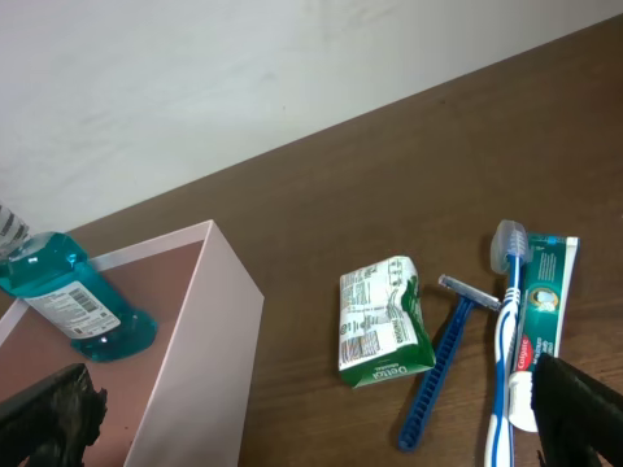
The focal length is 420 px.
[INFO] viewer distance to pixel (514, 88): 19.3 inches.
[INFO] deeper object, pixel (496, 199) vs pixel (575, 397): Pixel (496, 199).
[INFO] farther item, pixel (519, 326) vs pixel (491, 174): Pixel (491, 174).
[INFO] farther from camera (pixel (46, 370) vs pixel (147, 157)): Pixel (147, 157).
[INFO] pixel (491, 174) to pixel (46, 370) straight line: 16.9 inches.
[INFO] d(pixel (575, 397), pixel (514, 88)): 19.4 inches.
